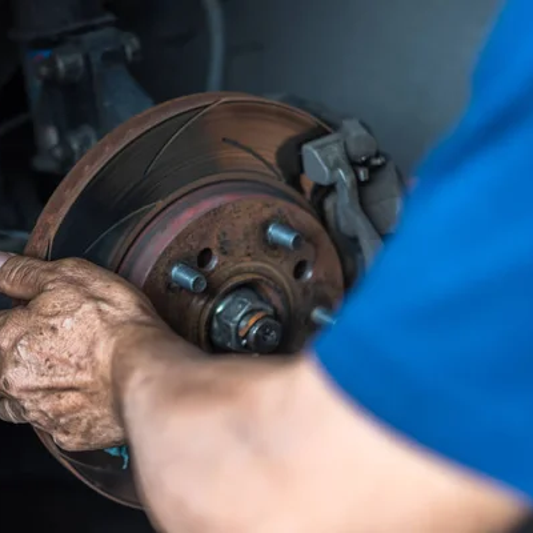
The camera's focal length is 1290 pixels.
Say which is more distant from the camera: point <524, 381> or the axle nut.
the axle nut
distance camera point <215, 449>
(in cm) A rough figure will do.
about 56 cm
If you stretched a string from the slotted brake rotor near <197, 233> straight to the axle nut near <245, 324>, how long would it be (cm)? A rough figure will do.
about 6 cm
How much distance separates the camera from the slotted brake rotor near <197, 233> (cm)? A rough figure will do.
about 79 cm
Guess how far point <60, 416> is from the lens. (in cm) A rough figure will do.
about 71 cm
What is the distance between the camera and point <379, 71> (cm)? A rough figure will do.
about 103 cm
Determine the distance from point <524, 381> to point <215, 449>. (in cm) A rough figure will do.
about 14 cm
